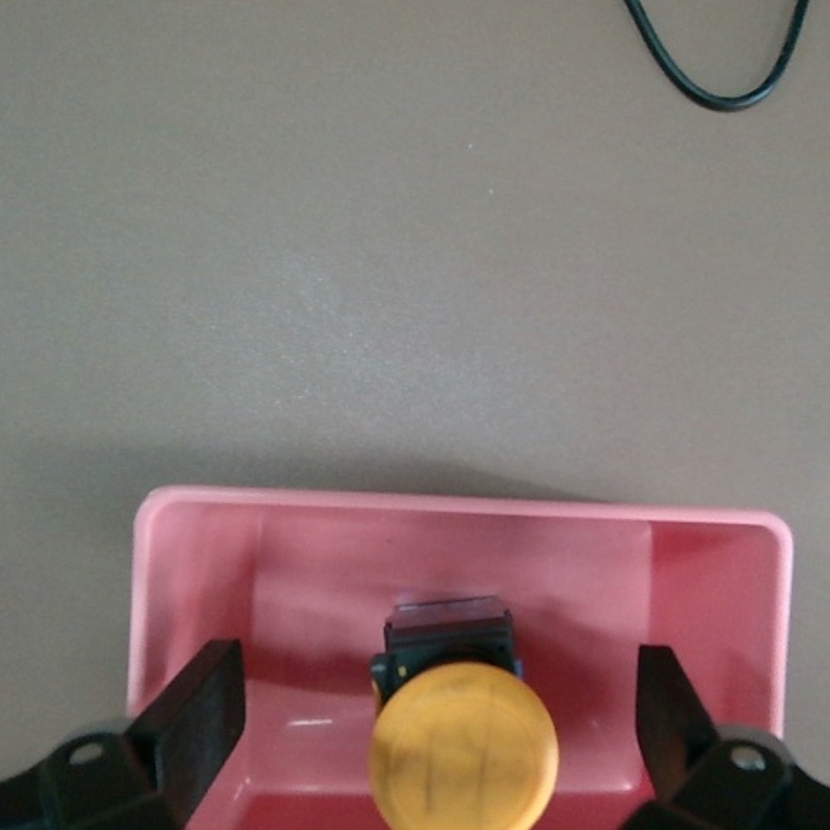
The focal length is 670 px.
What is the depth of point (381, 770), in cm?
13.3
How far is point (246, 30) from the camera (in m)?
0.212
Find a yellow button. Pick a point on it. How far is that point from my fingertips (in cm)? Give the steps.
Where the fingertips would meet: pixel (446, 661), depth ≈ 16.4 cm
Yellow button: pixel (464, 744), depth ≈ 13.3 cm
Forward = object depth − fingertip depth = 13.3 − 16.4 = -3.1 cm
Right of the fingertips ≈ 0.6 cm
Down from the fingertips ≈ 0.6 cm
Total distance = √(forward² + right² + down²) = √((-3.1)² + 0.6² + 0.6²) = 3.2 cm
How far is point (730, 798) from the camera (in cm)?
9.4
